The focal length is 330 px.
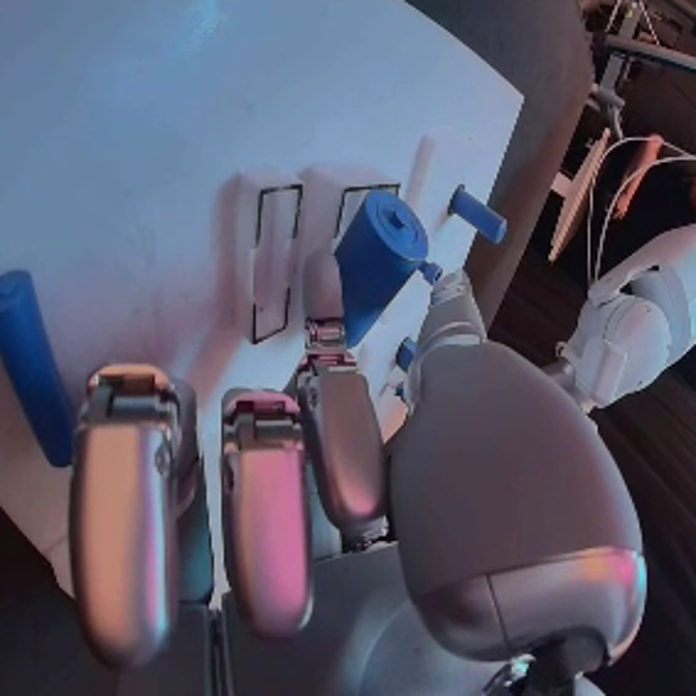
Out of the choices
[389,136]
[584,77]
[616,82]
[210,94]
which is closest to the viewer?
[210,94]

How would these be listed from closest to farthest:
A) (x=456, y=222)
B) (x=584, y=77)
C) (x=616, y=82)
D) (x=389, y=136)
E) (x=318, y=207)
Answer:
(x=318, y=207) → (x=389, y=136) → (x=456, y=222) → (x=584, y=77) → (x=616, y=82)

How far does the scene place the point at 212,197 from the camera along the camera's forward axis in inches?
4.10

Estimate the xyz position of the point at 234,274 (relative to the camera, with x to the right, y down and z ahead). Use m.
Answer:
(-0.044, -0.023, 0.126)

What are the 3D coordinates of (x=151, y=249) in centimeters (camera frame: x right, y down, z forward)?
(-6.3, -2.5, 9.5)

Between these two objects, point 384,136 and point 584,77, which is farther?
point 584,77

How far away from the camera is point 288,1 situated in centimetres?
8.6

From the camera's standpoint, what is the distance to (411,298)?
0.863 ft

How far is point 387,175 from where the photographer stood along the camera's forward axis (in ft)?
0.544

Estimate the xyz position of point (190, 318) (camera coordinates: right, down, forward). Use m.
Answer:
(-0.059, -0.009, 0.119)

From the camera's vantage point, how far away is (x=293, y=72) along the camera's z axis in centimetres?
10.2

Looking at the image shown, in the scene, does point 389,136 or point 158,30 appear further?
point 389,136

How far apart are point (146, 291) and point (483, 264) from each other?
411mm

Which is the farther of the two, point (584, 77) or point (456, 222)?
point (584, 77)

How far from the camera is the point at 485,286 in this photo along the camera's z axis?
1.612 feet

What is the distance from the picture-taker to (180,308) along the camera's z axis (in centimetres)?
11.4

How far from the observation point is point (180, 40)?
2.82 inches

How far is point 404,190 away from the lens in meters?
0.180

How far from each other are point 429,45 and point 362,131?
0.055 meters

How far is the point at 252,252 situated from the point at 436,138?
0.424 feet

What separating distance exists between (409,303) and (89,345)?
0.220 m

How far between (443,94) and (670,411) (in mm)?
2240

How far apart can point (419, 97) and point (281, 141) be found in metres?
0.086
